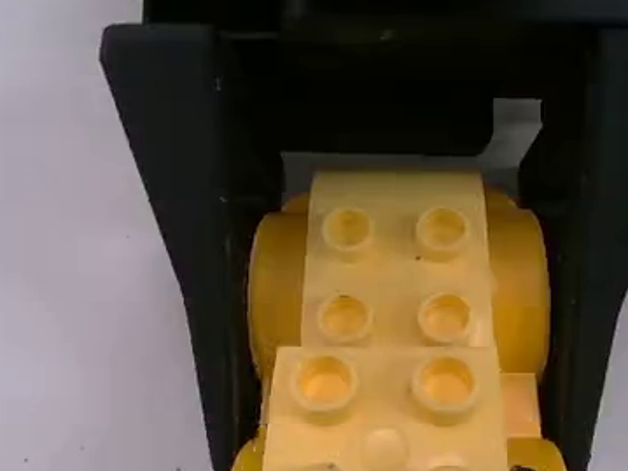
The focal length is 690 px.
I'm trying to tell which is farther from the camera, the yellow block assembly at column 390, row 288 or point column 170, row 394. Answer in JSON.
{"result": "point column 170, row 394"}
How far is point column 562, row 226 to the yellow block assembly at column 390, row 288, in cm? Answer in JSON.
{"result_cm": 3.3}
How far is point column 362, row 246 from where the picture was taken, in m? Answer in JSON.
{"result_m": 0.114}
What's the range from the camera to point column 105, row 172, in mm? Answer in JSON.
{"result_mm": 189}
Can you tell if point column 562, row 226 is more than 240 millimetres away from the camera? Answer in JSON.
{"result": false}
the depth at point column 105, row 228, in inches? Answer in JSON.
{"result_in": 7.1}
